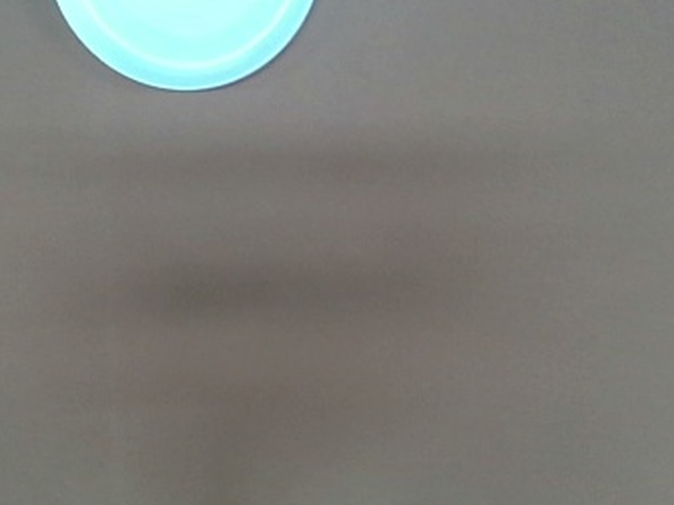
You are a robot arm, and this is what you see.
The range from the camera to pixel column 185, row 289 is 0.595 m.
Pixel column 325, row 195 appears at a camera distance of 0.583 m.
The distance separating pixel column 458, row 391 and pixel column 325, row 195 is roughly 0.197 m.
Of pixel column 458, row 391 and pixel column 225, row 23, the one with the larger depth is pixel column 458, row 391.
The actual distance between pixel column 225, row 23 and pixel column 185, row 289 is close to 0.203 m.
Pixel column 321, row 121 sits 0.566 m from the camera.
